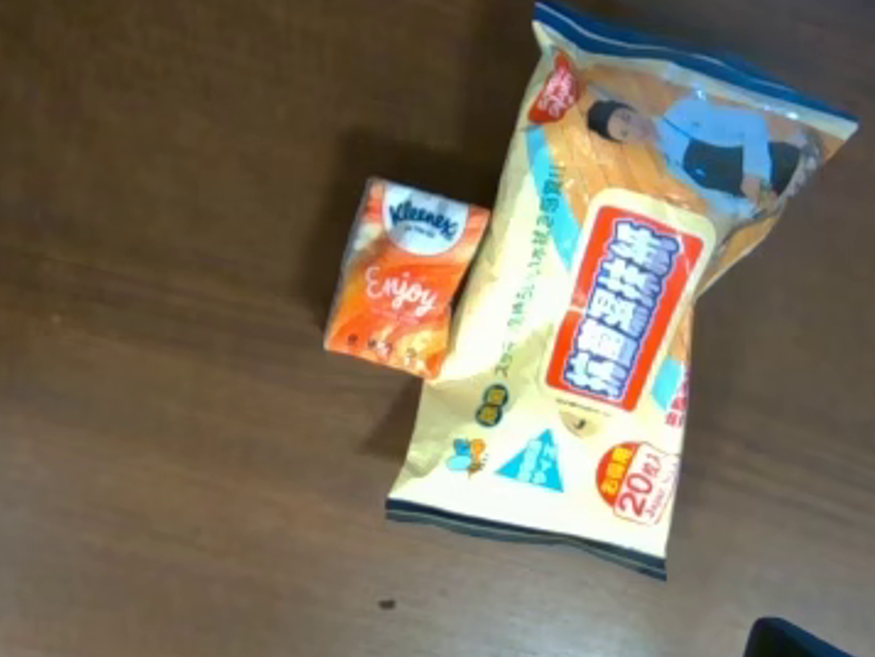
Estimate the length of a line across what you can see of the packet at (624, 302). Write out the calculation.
Actual size ≈ 20.9 cm
Opposite edges: (553, 540), (699, 54)
Apparent size = √((699 − 553)² + (540 − 54)²) = 507 px
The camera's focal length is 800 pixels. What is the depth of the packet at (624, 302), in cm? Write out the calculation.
Distance = focal length × actual size ÷ apparent size = 800 × 20.9 ÷ 507 = 33.0 cm
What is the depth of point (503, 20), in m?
0.338
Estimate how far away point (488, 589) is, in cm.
39.3
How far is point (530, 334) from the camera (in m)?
0.333
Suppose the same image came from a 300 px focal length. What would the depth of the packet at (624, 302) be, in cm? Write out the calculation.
Distance = focal length × actual size ÷ apparent size = 300 × 20.9 ÷ 507 = 12.4 cm
